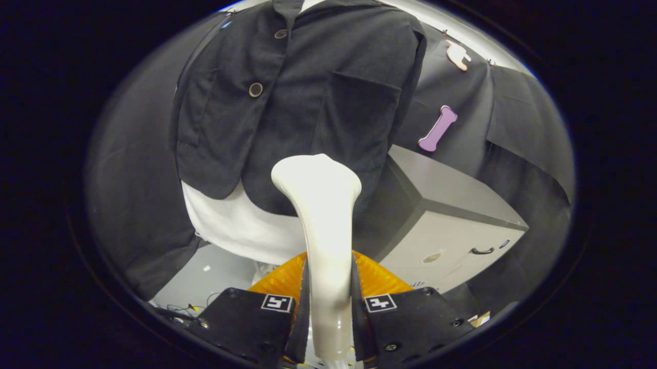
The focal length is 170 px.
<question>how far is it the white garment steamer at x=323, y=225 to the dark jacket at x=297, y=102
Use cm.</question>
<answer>16.4 cm</answer>
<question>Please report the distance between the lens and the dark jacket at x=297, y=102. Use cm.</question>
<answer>17.4 cm</answer>
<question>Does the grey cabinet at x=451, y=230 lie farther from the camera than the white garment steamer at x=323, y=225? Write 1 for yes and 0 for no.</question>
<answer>1</answer>
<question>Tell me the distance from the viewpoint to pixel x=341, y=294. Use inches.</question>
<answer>3.8 in</answer>
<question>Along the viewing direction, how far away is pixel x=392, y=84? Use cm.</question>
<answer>16.1 cm</answer>
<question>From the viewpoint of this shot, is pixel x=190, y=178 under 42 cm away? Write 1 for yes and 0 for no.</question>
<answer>1</answer>
